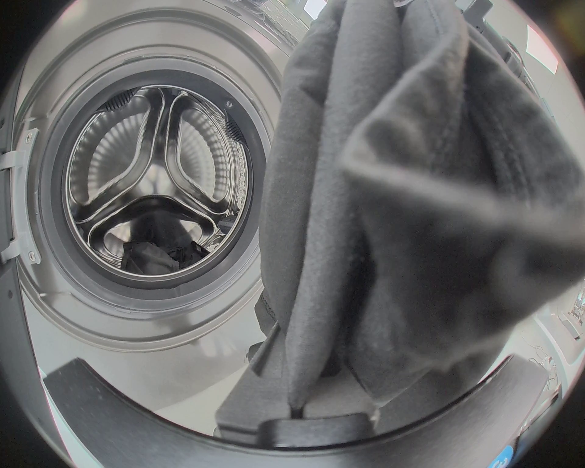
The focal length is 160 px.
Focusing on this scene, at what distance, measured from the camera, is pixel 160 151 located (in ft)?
0.96

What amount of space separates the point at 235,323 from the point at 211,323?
0.184 feet

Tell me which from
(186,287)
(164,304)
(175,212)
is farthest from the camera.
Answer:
(175,212)

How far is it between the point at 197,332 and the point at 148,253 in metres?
0.22

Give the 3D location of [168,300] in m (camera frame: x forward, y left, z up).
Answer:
(0.177, 0.174, -0.094)

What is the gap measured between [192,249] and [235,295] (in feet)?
0.79

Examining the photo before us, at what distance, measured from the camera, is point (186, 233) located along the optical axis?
0.43 m

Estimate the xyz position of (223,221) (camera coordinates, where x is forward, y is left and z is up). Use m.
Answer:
(0.491, 0.223, 0.039)

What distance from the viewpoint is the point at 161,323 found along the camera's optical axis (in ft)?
0.55

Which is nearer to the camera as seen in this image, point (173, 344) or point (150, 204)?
point (173, 344)

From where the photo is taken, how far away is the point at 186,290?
20.8cm

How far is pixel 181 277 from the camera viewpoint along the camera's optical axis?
9.20 inches

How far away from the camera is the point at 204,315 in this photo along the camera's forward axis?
0.22m

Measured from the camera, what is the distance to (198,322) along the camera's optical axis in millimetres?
218

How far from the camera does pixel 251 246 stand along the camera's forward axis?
0.873 ft

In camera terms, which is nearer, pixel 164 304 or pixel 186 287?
pixel 164 304

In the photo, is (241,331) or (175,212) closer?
(241,331)

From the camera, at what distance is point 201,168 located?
413 millimetres

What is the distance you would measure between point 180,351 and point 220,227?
1.252ft

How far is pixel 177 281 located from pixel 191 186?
0.29 metres

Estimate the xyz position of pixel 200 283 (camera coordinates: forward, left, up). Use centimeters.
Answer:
(22.9, 14.8, -8.2)

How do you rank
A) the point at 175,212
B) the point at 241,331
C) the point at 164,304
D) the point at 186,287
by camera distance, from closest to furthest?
the point at 164,304, the point at 186,287, the point at 241,331, the point at 175,212

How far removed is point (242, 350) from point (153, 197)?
0.45 metres
